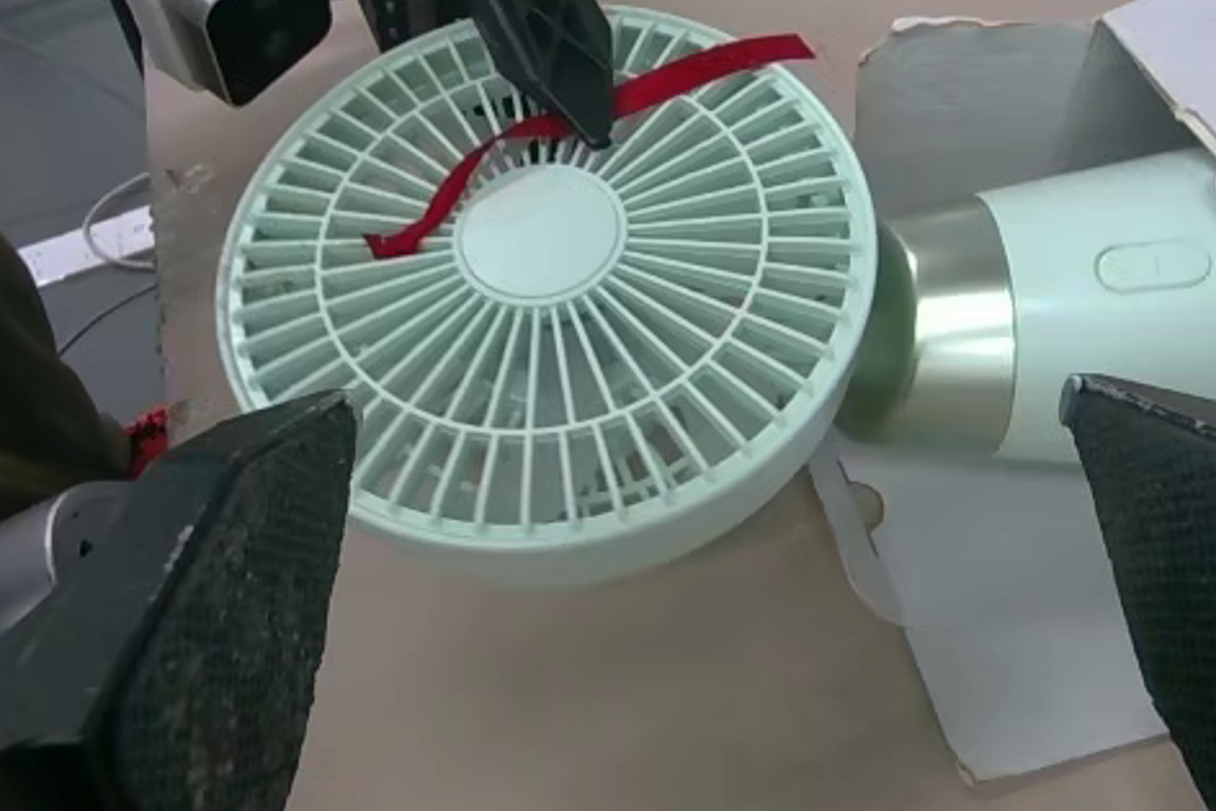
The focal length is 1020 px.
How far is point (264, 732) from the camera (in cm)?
7.4
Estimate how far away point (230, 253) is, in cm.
23.2
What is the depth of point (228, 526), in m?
0.07
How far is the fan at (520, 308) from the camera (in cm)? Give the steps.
Actual size ~ 13.9 cm
Edges: (223, 266), (850, 355)
Apparent size = sqrt((850 - 223)**2 + (355 - 266)**2) = 633 px
Depth = focal length * actual size / apparent size = 1020 * 13.9 / 633 = 22.4 cm
